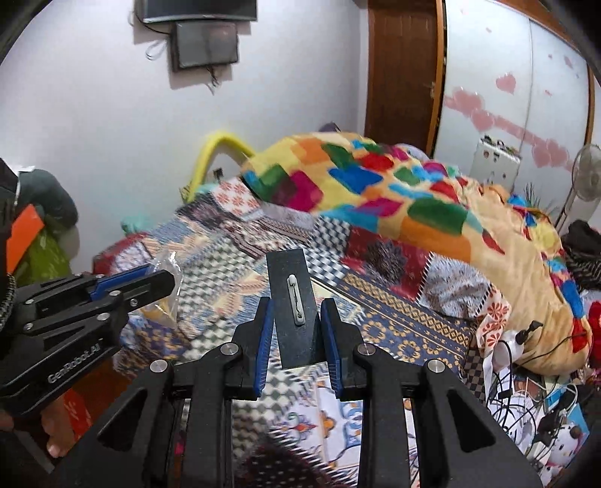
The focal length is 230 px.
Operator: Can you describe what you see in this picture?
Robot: My black gripper holds a flat dark piece with a small silvery slot or handle on it, above a bed with a patchwork cover and a colourful rumpled blanket in a cluttered bedroom.
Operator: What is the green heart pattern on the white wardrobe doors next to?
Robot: The hearts on the white doors are pink, not green, and they are next to a brown wooden door.
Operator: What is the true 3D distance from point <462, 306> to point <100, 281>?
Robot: roughly 0.568 m
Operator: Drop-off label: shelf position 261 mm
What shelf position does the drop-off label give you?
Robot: The label gives a shelf position of 261 mm.
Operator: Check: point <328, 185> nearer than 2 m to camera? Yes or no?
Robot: yes
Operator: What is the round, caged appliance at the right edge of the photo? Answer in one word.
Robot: Fan
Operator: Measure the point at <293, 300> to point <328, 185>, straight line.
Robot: roughly 0.612 m
